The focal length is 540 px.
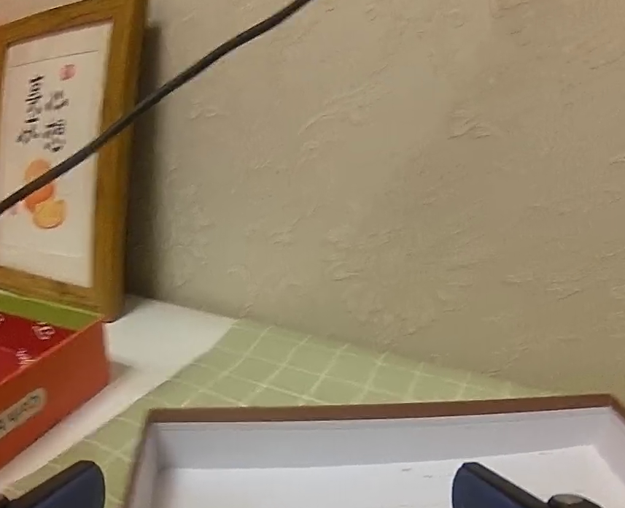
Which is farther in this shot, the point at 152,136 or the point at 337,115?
the point at 152,136

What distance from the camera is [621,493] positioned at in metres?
0.307

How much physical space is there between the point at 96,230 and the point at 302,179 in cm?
21.4

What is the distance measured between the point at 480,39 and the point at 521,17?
4.2 centimetres

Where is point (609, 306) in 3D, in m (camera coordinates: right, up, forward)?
(0.260, -0.037, 0.425)

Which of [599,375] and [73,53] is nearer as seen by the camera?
[599,375]

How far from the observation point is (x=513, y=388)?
1.453 feet

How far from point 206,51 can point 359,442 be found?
15.83 inches

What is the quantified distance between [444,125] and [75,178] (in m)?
0.373

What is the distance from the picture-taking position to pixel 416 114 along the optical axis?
0.459 meters

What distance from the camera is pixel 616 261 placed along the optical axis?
0.415m

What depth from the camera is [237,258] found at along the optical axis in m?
0.564

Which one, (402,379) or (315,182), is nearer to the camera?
(402,379)

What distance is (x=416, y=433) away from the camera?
1.096 feet

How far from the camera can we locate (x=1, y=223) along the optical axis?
0.603 metres

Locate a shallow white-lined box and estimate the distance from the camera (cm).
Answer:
(372, 439), 33.1 cm

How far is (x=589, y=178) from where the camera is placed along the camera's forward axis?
0.411m

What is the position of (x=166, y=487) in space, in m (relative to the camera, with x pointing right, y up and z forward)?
(-0.089, -0.140, 0.300)

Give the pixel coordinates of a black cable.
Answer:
(222, 52)
